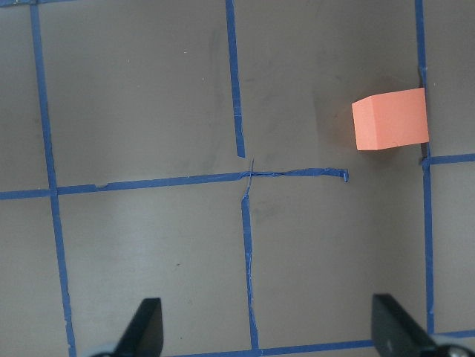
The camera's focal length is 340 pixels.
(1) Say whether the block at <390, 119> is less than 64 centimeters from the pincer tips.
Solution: yes
